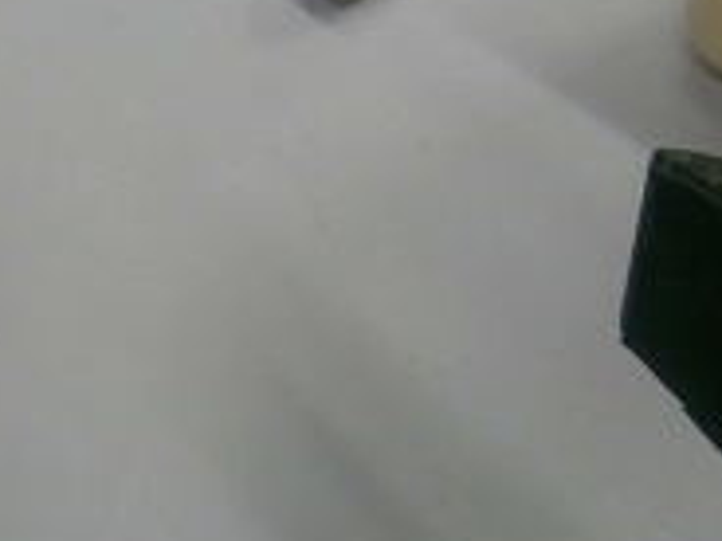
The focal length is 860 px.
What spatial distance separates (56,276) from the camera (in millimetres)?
197

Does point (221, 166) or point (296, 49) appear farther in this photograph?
point (296, 49)

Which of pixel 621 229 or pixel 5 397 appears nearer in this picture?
pixel 5 397

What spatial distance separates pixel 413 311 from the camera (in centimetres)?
19.1

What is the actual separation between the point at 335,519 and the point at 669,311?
0.290 ft

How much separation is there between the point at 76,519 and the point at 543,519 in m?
0.089

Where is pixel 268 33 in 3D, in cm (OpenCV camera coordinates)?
(-2.7, -6.9, 24.3)

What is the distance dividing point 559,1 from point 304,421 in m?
0.145

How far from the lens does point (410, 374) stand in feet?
0.600

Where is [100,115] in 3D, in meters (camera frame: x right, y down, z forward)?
(-0.072, -0.043, 0.226)

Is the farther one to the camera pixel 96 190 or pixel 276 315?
pixel 96 190

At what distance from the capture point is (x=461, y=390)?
0.181 m

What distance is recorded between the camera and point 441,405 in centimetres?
17.9

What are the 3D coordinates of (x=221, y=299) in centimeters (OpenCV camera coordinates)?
(-3.2, 0.7, 19.4)

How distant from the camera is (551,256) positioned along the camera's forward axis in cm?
19.9

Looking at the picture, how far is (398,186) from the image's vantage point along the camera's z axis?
0.212 meters

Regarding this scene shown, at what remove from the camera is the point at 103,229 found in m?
0.205

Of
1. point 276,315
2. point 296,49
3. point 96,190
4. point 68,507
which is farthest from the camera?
point 296,49

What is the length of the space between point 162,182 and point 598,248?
10.5 cm

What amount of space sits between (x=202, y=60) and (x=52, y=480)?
12.5 centimetres

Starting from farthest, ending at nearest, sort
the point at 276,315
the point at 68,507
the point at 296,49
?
the point at 296,49 > the point at 276,315 > the point at 68,507

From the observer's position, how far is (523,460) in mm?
172

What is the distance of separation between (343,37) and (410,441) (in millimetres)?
122
